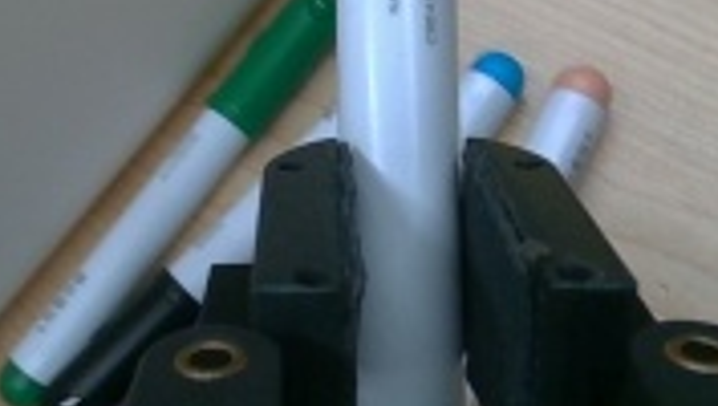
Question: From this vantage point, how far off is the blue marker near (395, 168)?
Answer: 9.6 centimetres

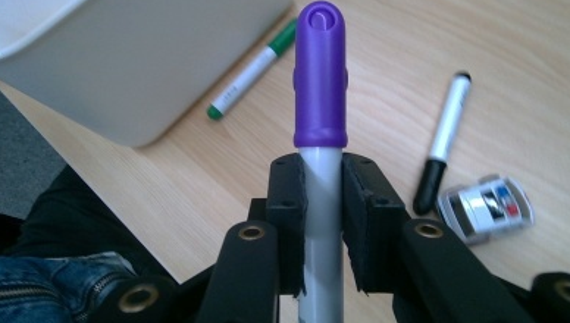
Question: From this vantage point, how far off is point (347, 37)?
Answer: 31.8 centimetres

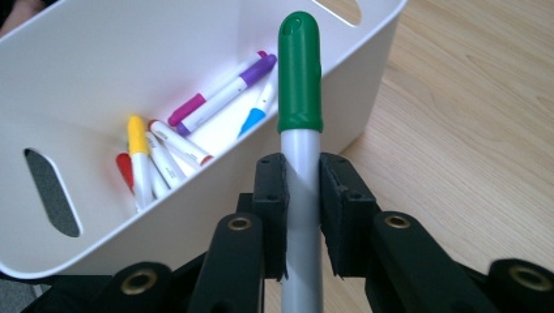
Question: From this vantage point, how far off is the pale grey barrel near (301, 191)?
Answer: 9.4 centimetres

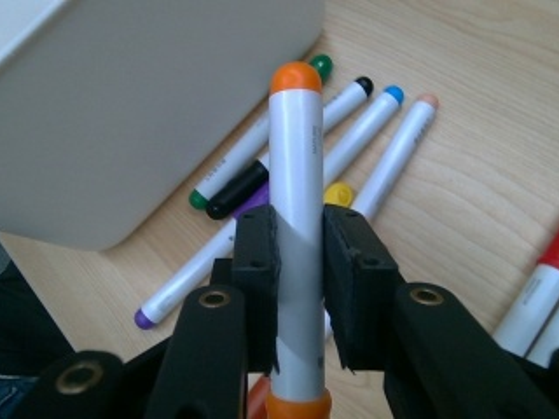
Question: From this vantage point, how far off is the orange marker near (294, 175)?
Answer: 9.4 centimetres

